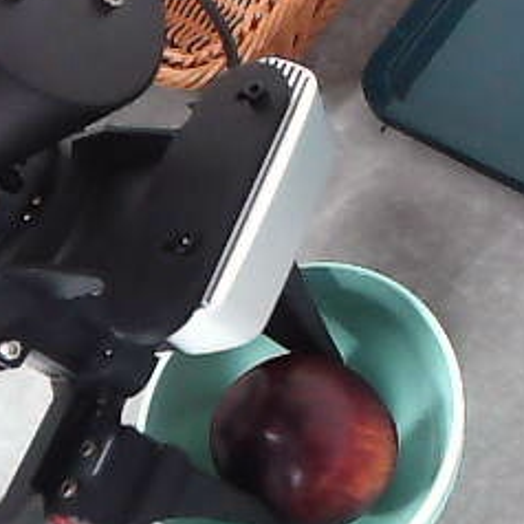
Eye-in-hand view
Q: What width must the gripper clear to close on the plum at pixel (302,430)?
A) 0.057 m
B) 0.116 m
A: A
Q: I need the actual distance from the teal bowl at pixel (390,337) to the plum at pixel (302,430), not the on-screen one.
A) 0.056 m
B) 0.012 m
C) 0.025 m
D) 0.005 m
A: A
Q: Estimate depth: the plum at pixel (302,430).
A) 0.297 m
B) 0.148 m
A: A
